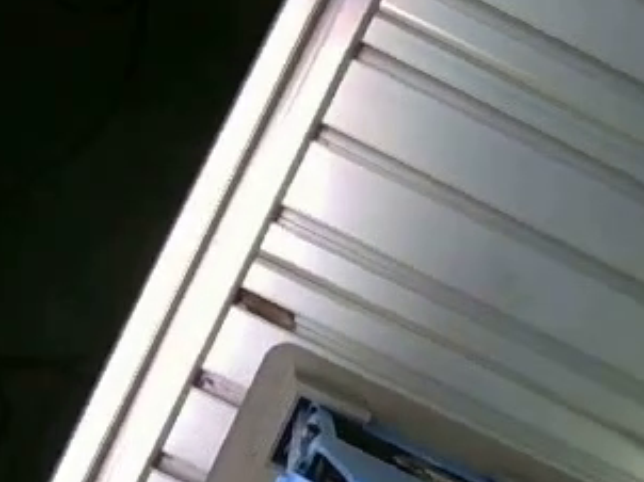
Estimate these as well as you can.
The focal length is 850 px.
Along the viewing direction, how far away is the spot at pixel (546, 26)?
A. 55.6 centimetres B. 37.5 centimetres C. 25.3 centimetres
B.
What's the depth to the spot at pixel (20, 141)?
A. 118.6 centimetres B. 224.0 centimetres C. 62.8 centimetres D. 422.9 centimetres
A.
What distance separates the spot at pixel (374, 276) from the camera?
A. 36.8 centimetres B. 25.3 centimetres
A.
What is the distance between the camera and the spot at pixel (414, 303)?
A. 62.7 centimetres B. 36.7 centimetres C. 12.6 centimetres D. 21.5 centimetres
B.
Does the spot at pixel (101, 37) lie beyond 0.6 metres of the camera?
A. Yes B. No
A.
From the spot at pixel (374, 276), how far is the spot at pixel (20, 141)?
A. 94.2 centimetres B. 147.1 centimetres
A.
